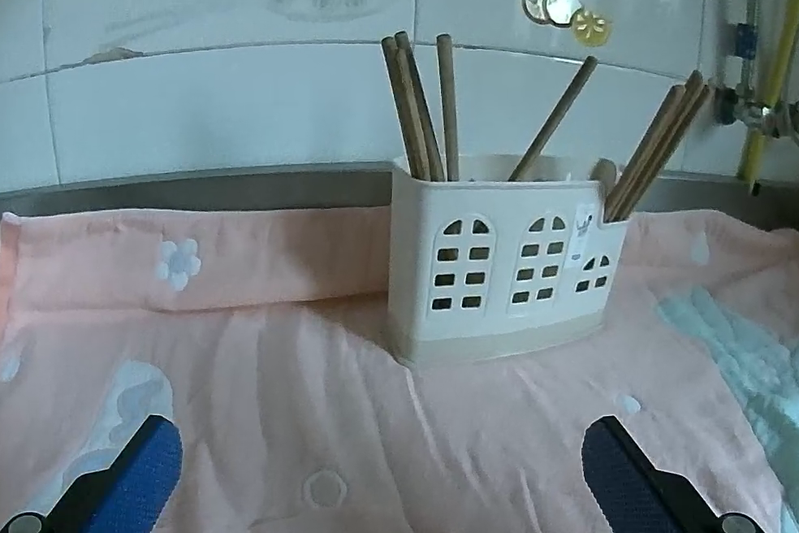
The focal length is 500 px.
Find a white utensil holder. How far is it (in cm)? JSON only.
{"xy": [496, 266], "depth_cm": 34.4}
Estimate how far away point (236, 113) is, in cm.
40.3
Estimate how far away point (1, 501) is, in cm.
22.1
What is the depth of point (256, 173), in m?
0.41
